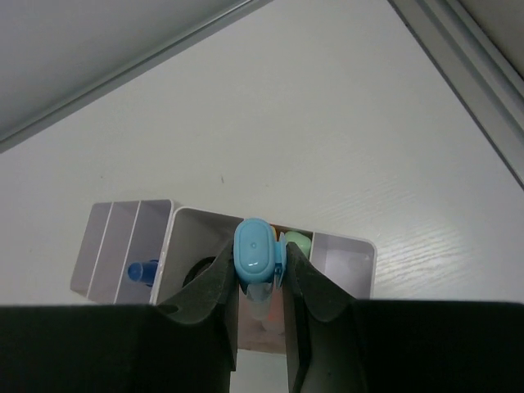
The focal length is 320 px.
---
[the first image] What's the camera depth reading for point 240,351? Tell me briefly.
Looks like 0.327m.
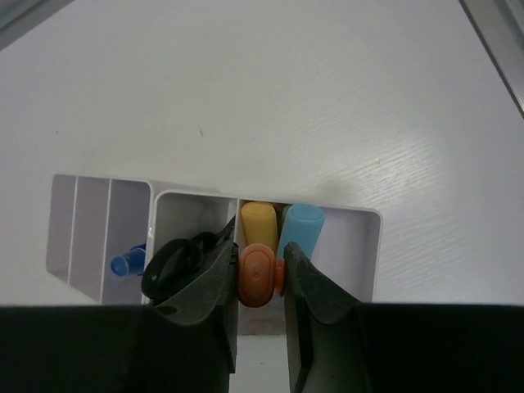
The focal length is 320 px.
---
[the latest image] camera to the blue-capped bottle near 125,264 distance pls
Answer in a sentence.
It's roughly 0.209m from the lens.
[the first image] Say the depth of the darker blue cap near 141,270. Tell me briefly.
Looks like 0.234m.
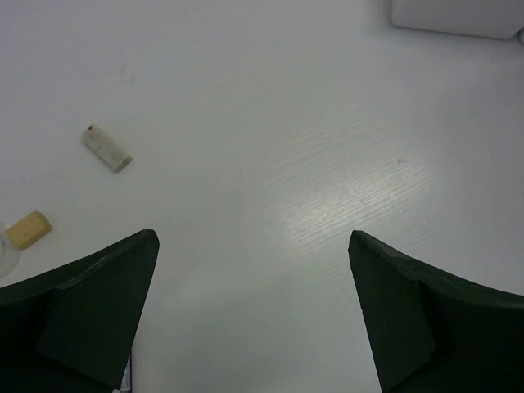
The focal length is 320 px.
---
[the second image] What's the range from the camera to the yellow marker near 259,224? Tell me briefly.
About 0.210m.
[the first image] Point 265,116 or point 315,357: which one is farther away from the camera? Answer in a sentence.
I think point 265,116.
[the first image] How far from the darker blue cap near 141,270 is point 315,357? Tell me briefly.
Looks like 0.198m.
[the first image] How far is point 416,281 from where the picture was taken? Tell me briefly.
0.300m or so.
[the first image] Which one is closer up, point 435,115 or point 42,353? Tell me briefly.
point 42,353
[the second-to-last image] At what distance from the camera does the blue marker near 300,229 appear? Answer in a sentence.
The blue marker near 300,229 sits about 0.189m away.
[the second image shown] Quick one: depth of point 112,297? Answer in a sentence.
I'd say 0.238m.
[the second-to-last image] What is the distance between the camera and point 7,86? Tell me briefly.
Estimated at 0.389m.
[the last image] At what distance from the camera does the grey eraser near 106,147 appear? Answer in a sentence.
Its depth is about 0.320m.
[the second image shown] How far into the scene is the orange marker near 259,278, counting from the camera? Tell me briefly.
0.121m from the camera.
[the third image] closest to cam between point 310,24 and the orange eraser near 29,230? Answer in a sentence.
The orange eraser near 29,230 is closest.
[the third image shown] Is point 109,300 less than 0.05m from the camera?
No.
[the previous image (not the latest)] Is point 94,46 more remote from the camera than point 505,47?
Yes.
